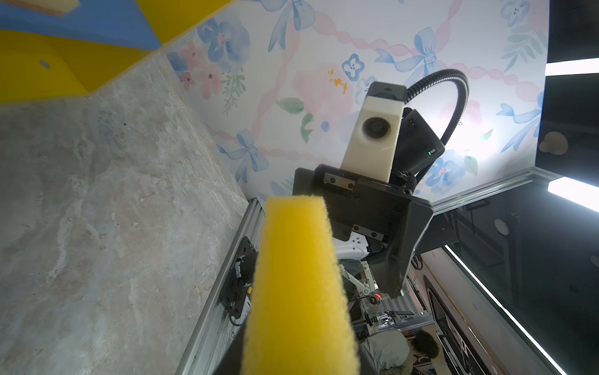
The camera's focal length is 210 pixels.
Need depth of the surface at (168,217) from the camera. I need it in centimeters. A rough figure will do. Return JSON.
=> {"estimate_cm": 38}
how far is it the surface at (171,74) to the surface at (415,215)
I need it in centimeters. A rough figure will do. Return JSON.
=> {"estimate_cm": 63}
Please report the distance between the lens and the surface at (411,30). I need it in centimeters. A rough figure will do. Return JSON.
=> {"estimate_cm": 57}
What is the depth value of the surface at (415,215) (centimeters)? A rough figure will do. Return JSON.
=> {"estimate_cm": 18}
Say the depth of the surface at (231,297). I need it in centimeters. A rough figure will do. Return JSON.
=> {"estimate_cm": 45}
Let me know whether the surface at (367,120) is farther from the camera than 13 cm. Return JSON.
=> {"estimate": true}
